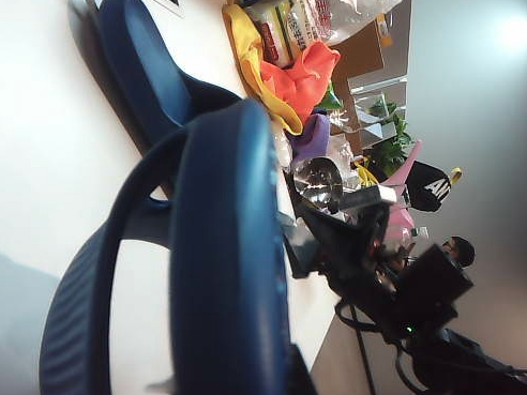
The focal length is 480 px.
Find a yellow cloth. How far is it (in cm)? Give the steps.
Pixel: (246, 41)
Endpoints: (226, 4), (287, 129)
Apparent span = √((287 − 226)² + (129 − 4)²) = 139 px
True span ≈ 23.1 cm
Distance = focal length × true span ÷ apparent span = 480 × 23.1 ÷ 139 = 79.8 cm
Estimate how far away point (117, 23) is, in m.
0.391
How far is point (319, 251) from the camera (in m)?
0.556
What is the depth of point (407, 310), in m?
0.540
